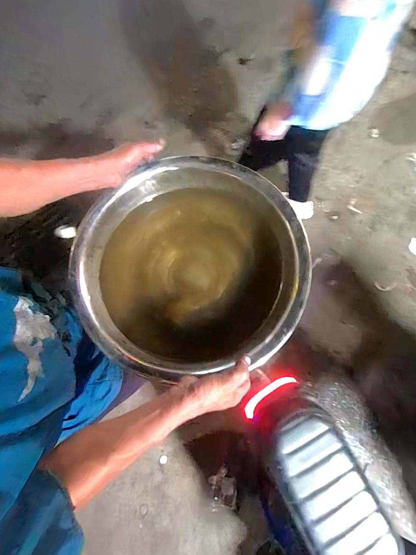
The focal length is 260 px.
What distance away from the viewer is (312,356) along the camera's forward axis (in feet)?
4.125

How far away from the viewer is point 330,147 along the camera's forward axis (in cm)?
166.9

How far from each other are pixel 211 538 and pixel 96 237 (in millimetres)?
1187

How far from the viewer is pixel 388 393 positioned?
115.1cm

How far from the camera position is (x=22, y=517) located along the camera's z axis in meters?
0.259

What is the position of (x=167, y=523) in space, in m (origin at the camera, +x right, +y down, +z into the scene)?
(-0.157, 0.967, 1.017)

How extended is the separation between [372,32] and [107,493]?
1.760 metres

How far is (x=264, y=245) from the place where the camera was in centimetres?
60.4

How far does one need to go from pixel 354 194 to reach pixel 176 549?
190.9 centimetres

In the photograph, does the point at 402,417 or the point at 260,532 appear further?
the point at 402,417

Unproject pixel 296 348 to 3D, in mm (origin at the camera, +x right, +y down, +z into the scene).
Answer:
(441, 352, 1295)

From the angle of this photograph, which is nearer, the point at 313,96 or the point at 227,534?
the point at 313,96

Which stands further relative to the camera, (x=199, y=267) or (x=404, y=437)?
(x=404, y=437)

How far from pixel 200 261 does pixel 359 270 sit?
110.9cm

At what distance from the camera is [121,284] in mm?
622

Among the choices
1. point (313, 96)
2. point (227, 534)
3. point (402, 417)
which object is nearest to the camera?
point (313, 96)

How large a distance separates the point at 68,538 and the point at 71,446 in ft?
0.303

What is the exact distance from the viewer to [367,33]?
60.8cm

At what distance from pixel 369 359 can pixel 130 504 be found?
121.1 cm

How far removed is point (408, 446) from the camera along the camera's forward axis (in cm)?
107.0

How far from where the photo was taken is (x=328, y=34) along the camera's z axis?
568mm

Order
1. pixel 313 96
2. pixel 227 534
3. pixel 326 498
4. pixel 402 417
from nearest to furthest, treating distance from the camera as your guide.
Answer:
pixel 326 498, pixel 313 96, pixel 227 534, pixel 402 417

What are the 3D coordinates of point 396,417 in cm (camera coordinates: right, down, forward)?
(80.6, 59.7, 110.7)
